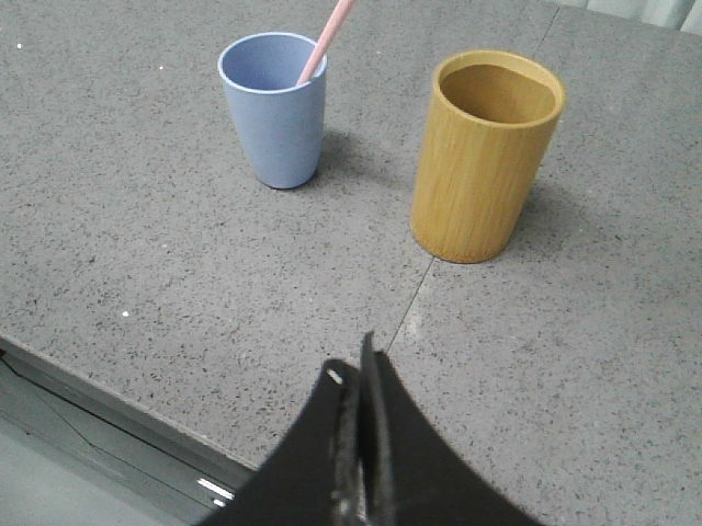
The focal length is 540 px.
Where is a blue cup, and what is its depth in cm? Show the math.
Pixel: (276, 114)
Endpoints: (272, 33), (272, 186)
Apparent span = 186 − 33 = 153 px
Real span ≈ 11.9 cm
Distance = focal length × real span / apparent span = 540 × 11.9 / 153 = 42.0 cm
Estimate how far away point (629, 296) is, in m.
0.396
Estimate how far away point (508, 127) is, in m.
0.310
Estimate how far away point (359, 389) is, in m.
0.097
